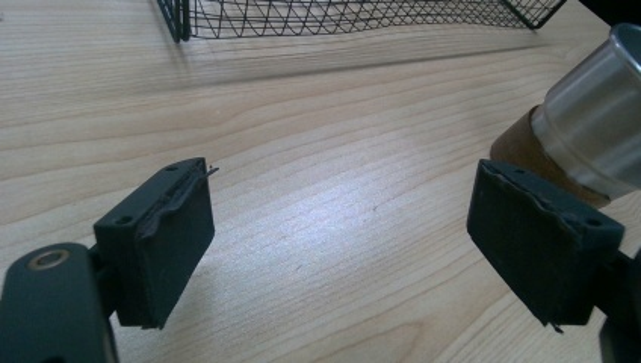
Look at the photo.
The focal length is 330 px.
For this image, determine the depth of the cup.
The z-distance from the camera to the cup is 5.9 inches.

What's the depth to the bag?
The camera can't see the bag from here.

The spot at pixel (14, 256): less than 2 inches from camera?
Nope

